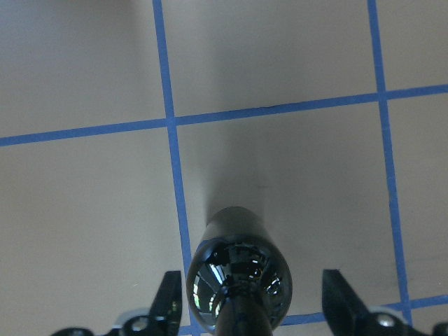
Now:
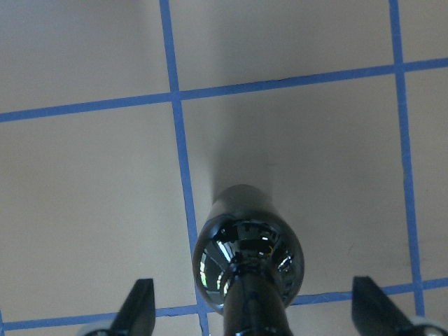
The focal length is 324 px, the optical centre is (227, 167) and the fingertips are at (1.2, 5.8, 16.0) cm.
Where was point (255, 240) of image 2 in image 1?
[245, 263]
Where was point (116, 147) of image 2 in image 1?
[113, 170]
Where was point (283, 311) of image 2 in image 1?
[270, 332]
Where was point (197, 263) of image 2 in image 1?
[190, 285]
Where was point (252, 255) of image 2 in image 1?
[242, 278]
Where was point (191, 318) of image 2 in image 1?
out of view
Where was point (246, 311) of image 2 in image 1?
[236, 332]
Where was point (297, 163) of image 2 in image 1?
[287, 185]
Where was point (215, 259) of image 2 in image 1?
[208, 281]
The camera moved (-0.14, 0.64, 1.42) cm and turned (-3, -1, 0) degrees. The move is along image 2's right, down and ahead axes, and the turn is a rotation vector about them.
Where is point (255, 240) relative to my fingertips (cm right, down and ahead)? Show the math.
In image 1: (245, 263)
Lens distortion: small
Without the rotation = (245, 263) rotated by (3, 1, 0) degrees = (250, 245)
Disparity in x = 250 - 255 = -5 px, too small to triangulate
Depth by eye ≈ 19.0 cm
Right of the camera = (x - centre x) × depth / focal length = (255 - 227) × 19.0 / 324 = 1.6 cm
Down from the camera = (y - centre y) × depth / focal length = (240 - 167) × 19.0 / 324 = 4.3 cm
Offset = (right, down, depth) - fingertips = (1.6, 4.3, 19.0) - (1.2, 5.8, 16.0) = (0.4, -1.5, 3.0) cm
Between the fingers? no
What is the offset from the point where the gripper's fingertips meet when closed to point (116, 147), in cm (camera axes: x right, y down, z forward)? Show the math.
In image 1: (113, 170)
Lens distortion: small
Without the rotation = (113, 170) rotated by (3, 1, 0) degrees = (119, 153)
Disparity in y = 153 - 147 = 6 px, too small to triangulate
Depth by eye ≈ 35.6 cm
Right of the camera = (x - centre x) × depth / focal length = (116 - 227) × 35.6 / 324 = -12.2 cm
Down from the camera = (y - centre y) × depth / focal length = (147 - 167) × 35.6 / 324 = -2.2 cm
Offset = (right, down, depth) - fingertips = (-12.2, -2.2, 35.6) - (1.2, 5.8, 16.0) = (-13.4, -8.0, 19.6) cm
Between the fingers? no
